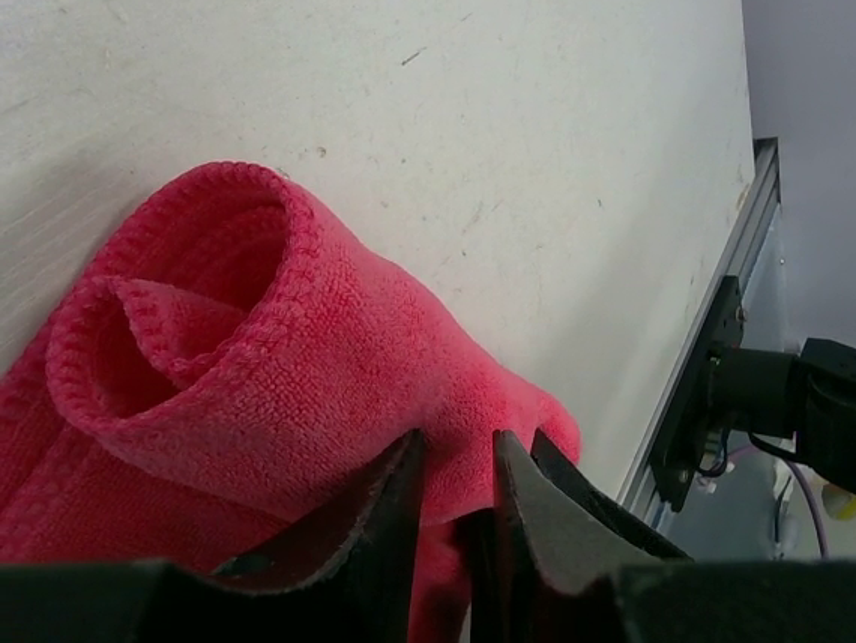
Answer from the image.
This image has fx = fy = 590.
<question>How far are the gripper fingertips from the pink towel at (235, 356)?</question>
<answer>About 6.9 cm.</answer>
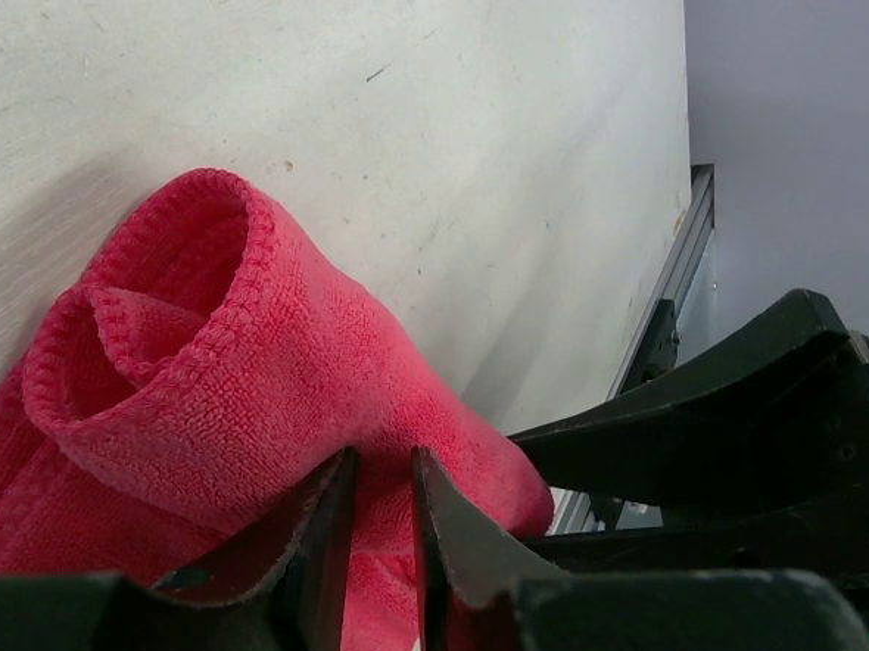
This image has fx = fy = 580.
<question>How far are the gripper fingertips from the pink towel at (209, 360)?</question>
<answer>About 6.1 cm.</answer>
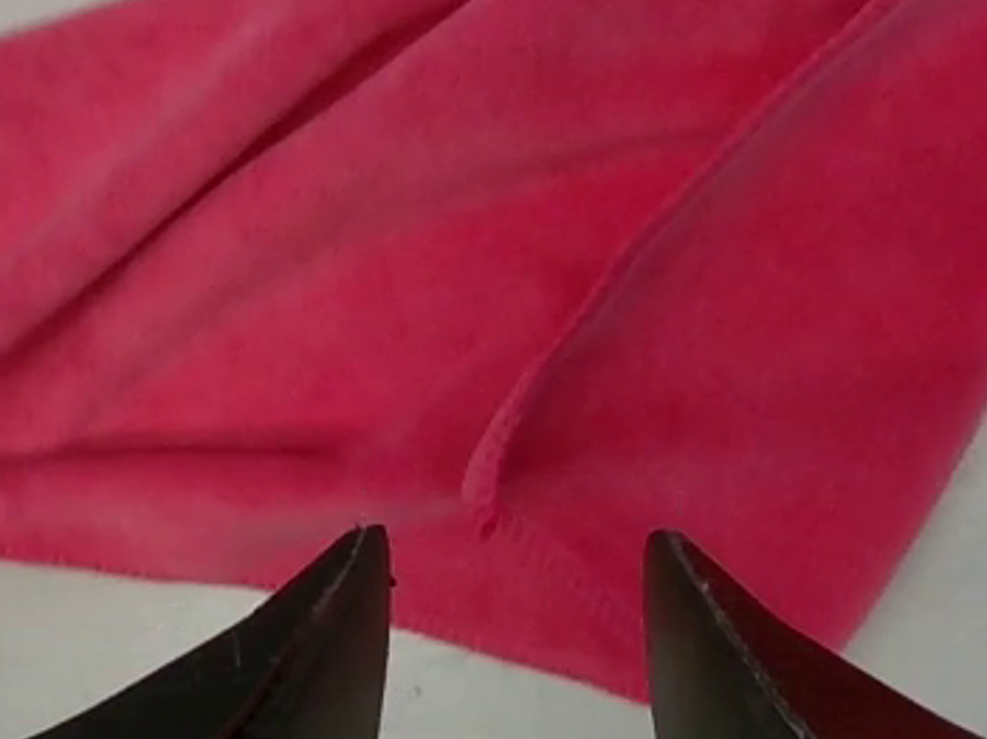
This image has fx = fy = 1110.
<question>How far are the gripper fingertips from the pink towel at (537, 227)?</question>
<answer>About 11.9 cm.</answer>
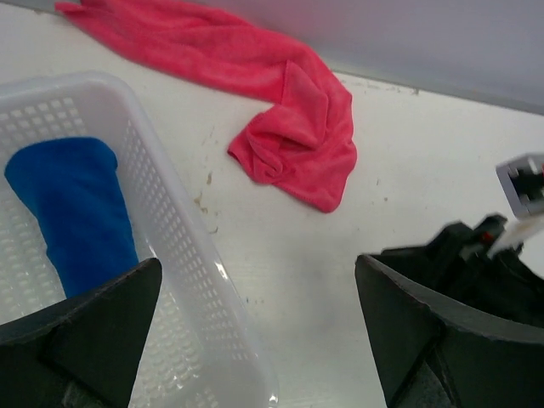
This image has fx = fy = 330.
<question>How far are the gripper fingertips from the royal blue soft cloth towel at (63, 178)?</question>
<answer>About 23.6 cm.</answer>
